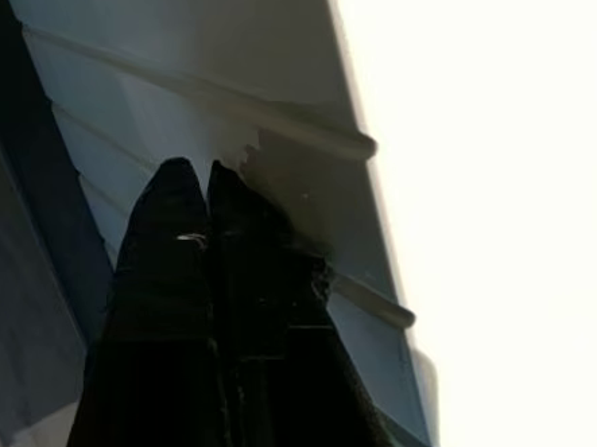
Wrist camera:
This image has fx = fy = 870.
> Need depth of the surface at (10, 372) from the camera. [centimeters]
Close to 52.3 centimeters.
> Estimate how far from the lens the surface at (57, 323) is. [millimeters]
I'd estimate 529 millimeters.
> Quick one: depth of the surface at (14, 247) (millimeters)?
It's roughly 503 millimeters from the lens.
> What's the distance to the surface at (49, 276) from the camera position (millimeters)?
518 millimeters.
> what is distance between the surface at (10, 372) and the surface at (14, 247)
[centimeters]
The distance is about 8.3 centimeters.
